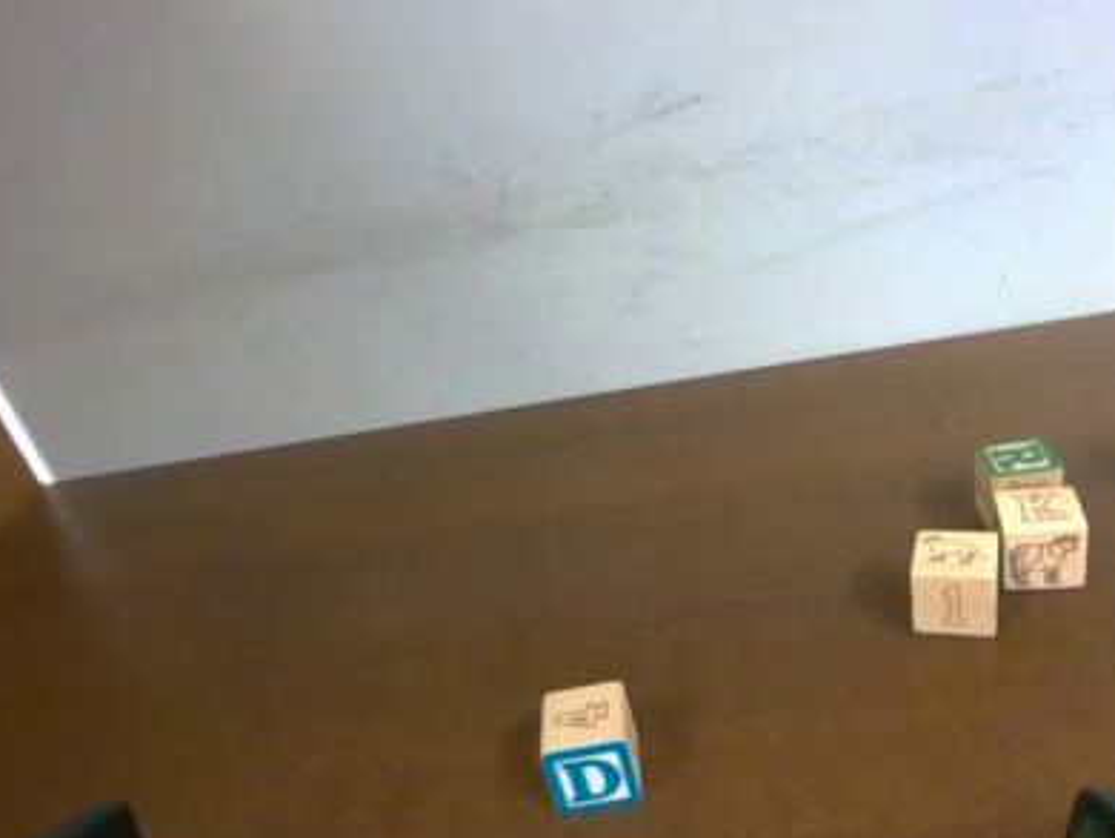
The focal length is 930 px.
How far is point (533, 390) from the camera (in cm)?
63.9
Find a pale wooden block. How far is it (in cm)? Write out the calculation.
Location: (956, 556)
Edges: (953, 533), (953, 633)
Apparent size = 633 - 533 = 100 px
True size: about 3.8 cm
Depth = focal length * true size / apparent size = 930 * 3.8 / 100 = 35.3 cm
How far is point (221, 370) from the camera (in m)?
0.653
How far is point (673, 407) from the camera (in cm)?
58.9
